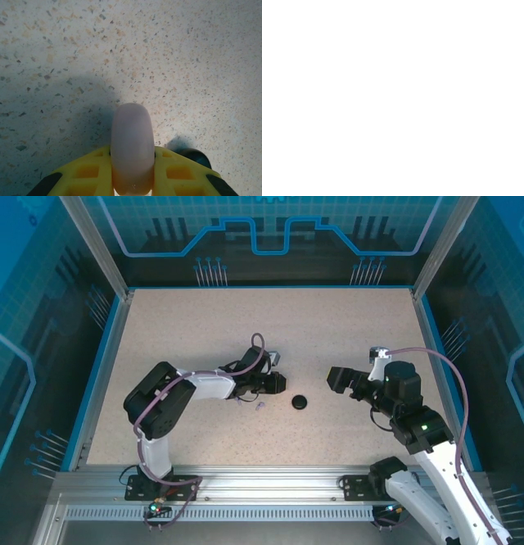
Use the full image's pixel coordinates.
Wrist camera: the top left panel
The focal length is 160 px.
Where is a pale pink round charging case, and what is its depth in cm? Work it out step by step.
Position in the image: (133, 143)
Edge pixels: (110, 148), (154, 148)
Apparent size = 154 - 110 = 44 px
True size: about 2.0 cm
Depth = focal length * true size / apparent size = 160 * 2.0 / 44 = 7.3 cm
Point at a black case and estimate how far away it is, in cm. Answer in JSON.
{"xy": [196, 156], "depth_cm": 13.4}
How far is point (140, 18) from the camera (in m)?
0.134
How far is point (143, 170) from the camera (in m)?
0.067
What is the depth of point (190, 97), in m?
0.162
